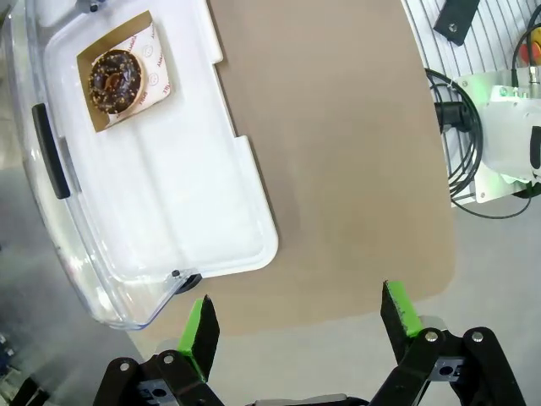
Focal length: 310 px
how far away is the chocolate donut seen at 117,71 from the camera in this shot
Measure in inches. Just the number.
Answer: 14.0
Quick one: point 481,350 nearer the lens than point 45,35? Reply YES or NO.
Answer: YES.
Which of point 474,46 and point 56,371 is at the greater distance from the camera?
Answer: point 56,371
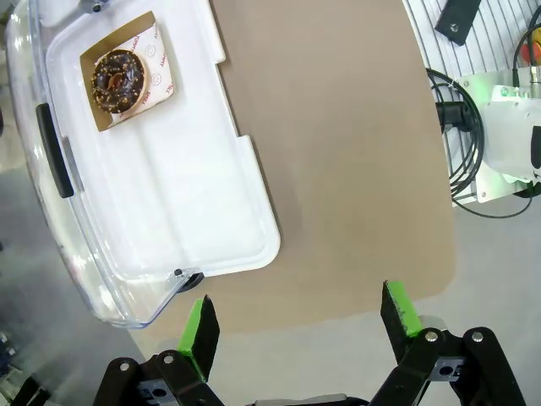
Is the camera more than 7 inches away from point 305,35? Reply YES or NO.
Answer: YES.
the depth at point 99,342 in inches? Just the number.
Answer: 76.3
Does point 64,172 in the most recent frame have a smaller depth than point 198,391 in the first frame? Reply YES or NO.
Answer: NO.
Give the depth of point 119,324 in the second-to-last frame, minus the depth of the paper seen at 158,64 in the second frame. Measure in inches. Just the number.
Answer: -3.1
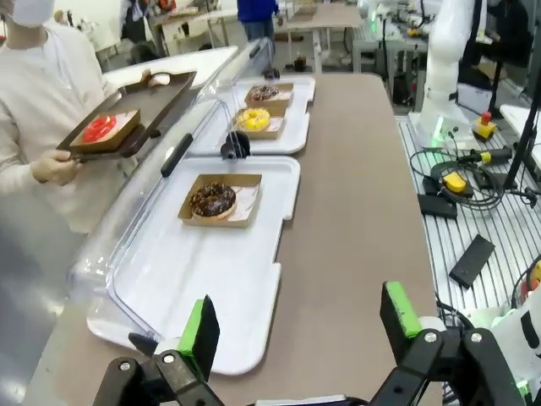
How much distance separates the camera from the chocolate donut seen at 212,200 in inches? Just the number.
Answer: 22.9
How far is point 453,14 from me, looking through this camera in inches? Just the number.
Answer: 24.6
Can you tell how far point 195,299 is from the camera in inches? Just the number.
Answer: 18.2
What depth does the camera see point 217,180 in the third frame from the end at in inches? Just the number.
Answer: 16.2
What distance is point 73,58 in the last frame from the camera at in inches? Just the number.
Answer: 24.1
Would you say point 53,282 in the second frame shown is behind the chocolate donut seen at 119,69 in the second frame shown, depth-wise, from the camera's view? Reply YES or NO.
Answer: YES.
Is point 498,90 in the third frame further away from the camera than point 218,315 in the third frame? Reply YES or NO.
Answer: YES.
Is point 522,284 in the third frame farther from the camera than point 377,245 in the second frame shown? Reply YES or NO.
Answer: YES.
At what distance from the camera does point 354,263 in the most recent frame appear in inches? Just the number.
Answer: 19.0
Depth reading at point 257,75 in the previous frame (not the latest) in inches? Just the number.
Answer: 14.6
